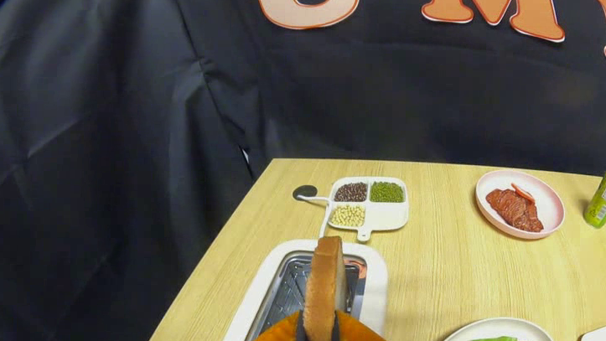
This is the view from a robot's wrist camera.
<question>Which has more distance from the camera: point (366, 260) or point (289, 250)?</question>
<answer>Point (289, 250)</answer>
<question>How far is it from point (477, 160) over to point (285, 7)?</question>
<answer>73.4 centimetres</answer>
<question>Please give distance of point (235, 145) from point (209, 90).</question>
<answer>25.4 centimetres</answer>
<question>camera to point (498, 105) distance pls</question>
<answer>56.1 centimetres</answer>
<question>Please report how much more distance separates the camera from point (235, 145) than from point (477, 160).</question>
<answer>29.9 centimetres</answer>
<question>From the camera, how far is point (209, 90)?</question>
<answer>83.4 centimetres</answer>
<question>I want to know how far point (285, 7) is from the camera.</question>
<answer>63.5 centimetres</answer>
